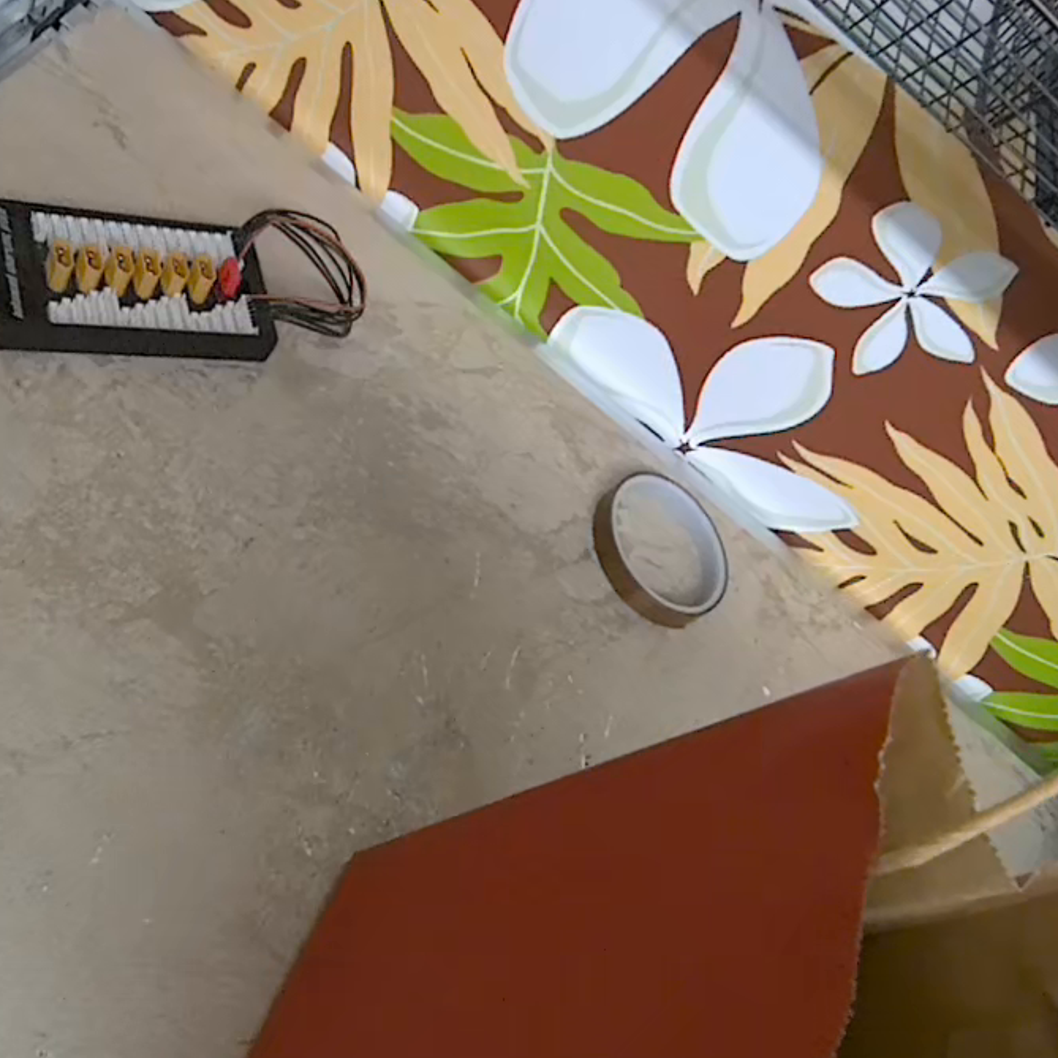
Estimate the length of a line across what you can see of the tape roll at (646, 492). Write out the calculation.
Actual size ≈ 8.8 cm
Edges: (619, 481), (700, 615)
Size in pixels = √((700 − 619)² + (615 − 481)²) = 157 px
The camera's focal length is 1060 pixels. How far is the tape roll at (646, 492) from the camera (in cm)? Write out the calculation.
Distance = focal length × actual size ÷ size in pixels = 1060 × 8.8 ÷ 157 = 59.4 cm
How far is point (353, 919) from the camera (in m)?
0.41
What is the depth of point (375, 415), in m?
0.57
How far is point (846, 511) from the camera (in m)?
0.69
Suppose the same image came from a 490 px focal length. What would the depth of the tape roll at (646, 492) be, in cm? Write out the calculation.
Distance = focal length × actual size ÷ size in pixels = 490 × 8.8 ÷ 157 = 27.5 cm
